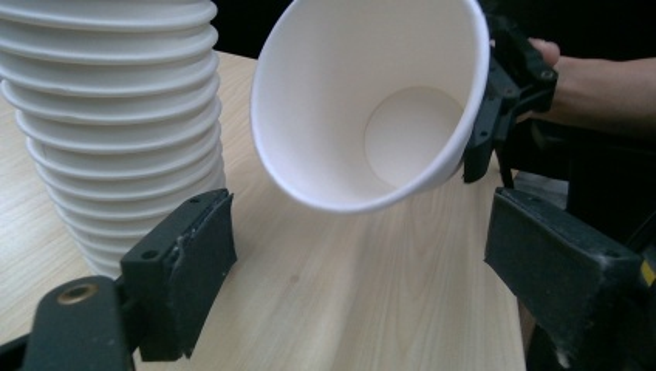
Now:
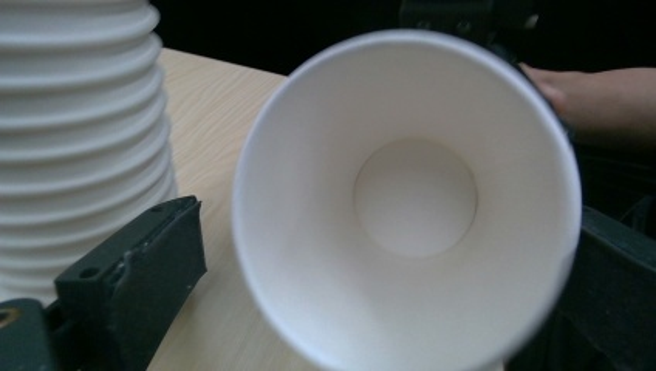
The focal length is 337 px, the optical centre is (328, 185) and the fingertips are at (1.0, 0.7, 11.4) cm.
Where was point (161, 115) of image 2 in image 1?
[214, 96]
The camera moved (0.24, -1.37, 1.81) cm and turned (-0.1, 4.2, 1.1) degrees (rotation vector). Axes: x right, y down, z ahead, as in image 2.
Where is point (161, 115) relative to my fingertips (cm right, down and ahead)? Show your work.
Match in image 1: (214, 96)
Lens distortion: small
Without the rotation = (214, 96) rotated by (0.1, -4.2, -1.1) degrees = (184, 95)
Disparity in x = 184 - 161 = 23 px
Pixels from centre = 184 - 328 = -144 px
Depth = (focal length * move right - pixels from centre * move ahead) / disparity = (337 * 0.24 - (-144) * 1.81) / 23 = (80.88 - (-260.64)) / 23 = 341.52 / 23 = 14.8 cm
Right of the camera = (x - centre x) * depth / focal length = (161 - 328) * 14.8 / 337 = -7.3 cm
Down from the camera = (y - centre y) * depth / focal length = (115 - 185) * 14.8 / 337 = -3.1 cm
From the fingertips = (right, down, depth) - fingertips = (-7.3, -3.1, 14.8) - (1.0, 0.7, 11.4) = (-8.3, -3.8, 3.4) cm
Between the fingers? no
